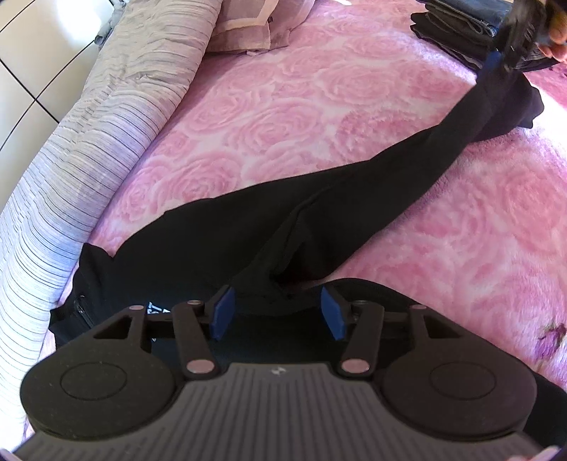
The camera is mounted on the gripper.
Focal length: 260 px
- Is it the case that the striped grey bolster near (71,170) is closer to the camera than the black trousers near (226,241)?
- No
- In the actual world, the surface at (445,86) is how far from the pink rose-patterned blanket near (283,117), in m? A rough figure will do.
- About 0.26m.
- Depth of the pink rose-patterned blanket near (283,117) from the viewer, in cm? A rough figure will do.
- Somewhere near 36cm.
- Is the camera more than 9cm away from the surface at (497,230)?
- Yes
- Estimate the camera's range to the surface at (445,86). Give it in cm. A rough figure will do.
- It's roughly 30cm from the lens.
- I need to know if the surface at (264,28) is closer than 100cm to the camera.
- Yes
